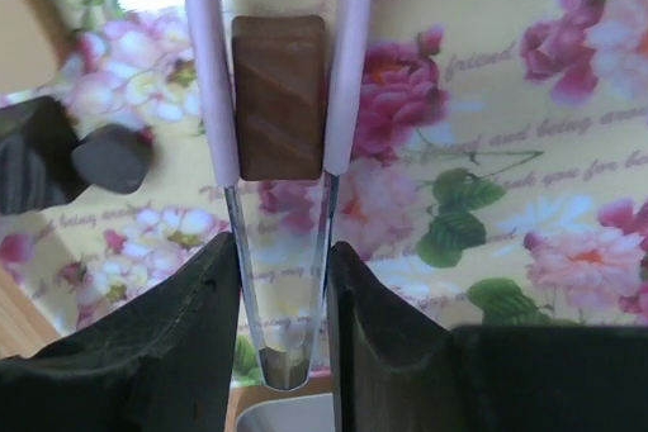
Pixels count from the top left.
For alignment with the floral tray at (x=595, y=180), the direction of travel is right.
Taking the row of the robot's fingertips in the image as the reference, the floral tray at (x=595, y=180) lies above it.
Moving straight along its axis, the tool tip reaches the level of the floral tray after 0.009 meters.
